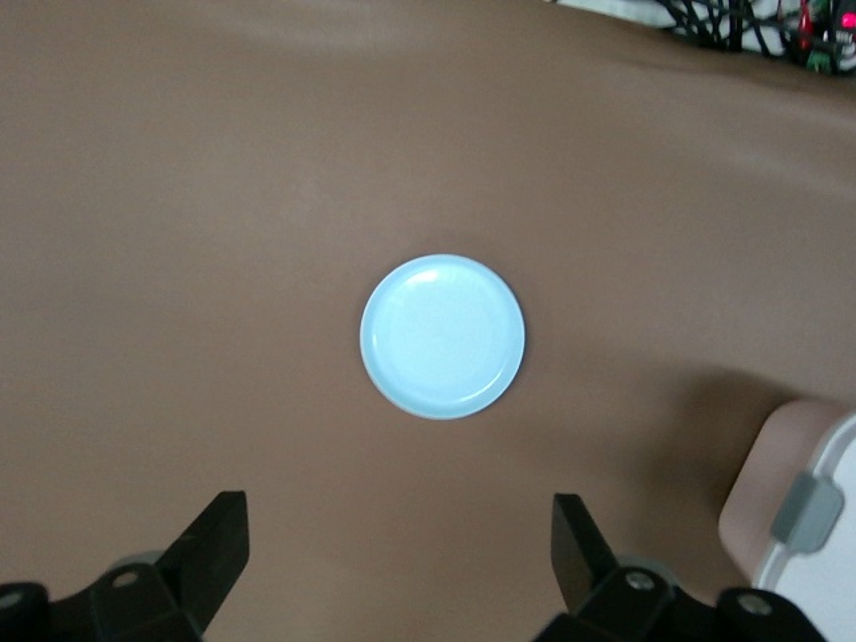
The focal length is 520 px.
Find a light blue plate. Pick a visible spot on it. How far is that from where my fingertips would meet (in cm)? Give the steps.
Where the fingertips would meet: pixel (399, 522), depth ≈ 16.4 cm
Light blue plate: pixel (442, 331), depth ≈ 59.7 cm
Forward = object depth - fingertip depth = 59.7 - 16.4 = 43.3 cm
Right of the fingertips ≈ 2.1 cm
Down from the fingertips ≈ -5.7 cm
Total distance = √(forward² + right² + down²) = √(43.3² + 2.1² + (-5.7)²) = 43.7 cm
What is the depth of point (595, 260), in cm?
58.2
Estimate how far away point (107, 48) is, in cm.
61.9
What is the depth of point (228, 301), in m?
0.62
